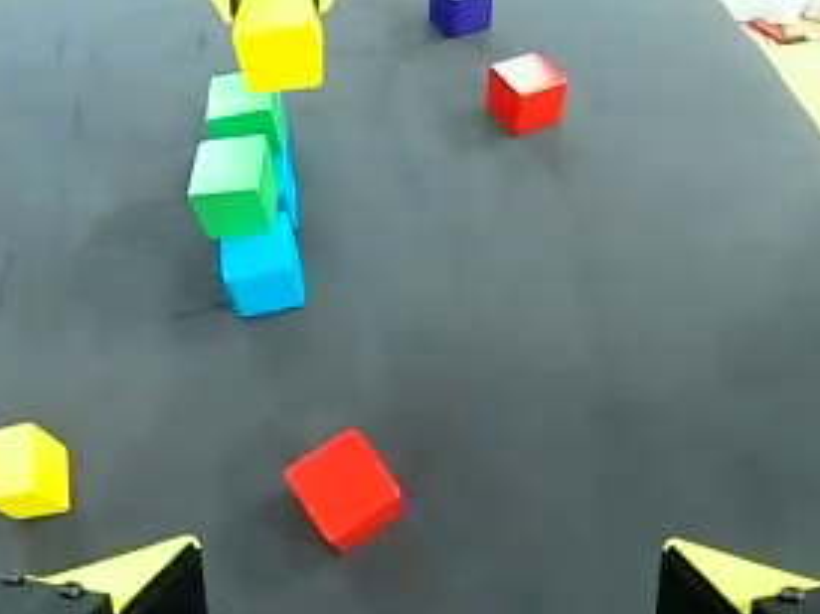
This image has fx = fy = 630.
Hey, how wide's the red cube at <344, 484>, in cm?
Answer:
2.9 centimeters.
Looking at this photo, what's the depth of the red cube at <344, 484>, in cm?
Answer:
20.5 centimeters.
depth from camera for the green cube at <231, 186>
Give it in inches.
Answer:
9.1 inches.
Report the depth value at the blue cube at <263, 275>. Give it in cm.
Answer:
24.8 centimeters.
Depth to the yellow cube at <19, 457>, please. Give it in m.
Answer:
0.205 meters.
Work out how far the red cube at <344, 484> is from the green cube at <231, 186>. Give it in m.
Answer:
0.120 meters.
